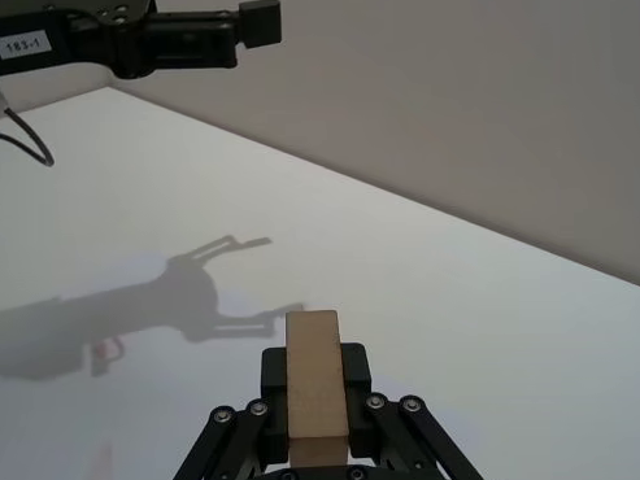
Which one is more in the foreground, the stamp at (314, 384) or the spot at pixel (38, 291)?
The stamp at (314, 384)

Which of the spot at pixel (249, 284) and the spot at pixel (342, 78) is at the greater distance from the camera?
The spot at pixel (342, 78)

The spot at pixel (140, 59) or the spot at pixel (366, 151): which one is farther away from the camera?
The spot at pixel (366, 151)

